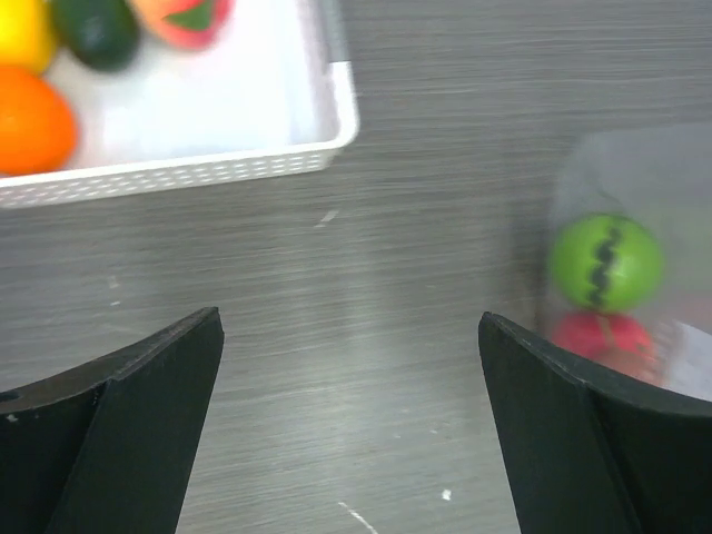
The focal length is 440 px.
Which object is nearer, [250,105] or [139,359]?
[139,359]

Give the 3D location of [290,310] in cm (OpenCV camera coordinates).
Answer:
(-5.7, 3.7, 38.2)

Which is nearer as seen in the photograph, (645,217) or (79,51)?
(79,51)

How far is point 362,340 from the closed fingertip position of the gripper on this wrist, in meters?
0.24

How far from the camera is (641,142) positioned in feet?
1.50

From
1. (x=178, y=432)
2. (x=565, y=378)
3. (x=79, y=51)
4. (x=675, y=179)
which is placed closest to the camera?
(x=565, y=378)

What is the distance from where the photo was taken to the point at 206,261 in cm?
37.4

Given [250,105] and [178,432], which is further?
[250,105]

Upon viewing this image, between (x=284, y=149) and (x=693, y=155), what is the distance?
0.45 metres

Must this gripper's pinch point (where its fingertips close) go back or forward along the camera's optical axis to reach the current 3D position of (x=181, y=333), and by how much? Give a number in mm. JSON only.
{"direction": "back", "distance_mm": 33}

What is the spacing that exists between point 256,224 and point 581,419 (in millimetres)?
335

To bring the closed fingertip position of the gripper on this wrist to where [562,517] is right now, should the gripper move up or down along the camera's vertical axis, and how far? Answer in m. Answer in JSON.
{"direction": "down", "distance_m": 0.035}

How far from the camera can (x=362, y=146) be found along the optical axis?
40.6 cm

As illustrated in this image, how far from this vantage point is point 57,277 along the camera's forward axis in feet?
1.16

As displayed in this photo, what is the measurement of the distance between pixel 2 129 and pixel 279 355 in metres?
0.26

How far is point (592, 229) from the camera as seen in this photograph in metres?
0.34

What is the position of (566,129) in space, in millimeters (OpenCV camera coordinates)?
(216, -143, 443)

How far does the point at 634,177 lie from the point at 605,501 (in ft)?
1.55

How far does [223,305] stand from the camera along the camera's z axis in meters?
0.37

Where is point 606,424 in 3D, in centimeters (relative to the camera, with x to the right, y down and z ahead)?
(4.3, 2.7, 7.4)

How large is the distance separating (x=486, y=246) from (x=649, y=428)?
366 millimetres

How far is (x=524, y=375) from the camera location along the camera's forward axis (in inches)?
4.29

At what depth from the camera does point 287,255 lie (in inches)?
15.17

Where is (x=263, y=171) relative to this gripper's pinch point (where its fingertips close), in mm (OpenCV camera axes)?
(-75, -97, 210)

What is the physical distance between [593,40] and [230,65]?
0.38 meters

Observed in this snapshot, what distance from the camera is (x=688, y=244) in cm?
45.6

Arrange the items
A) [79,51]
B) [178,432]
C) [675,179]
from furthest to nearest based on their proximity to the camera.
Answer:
[675,179] > [79,51] > [178,432]
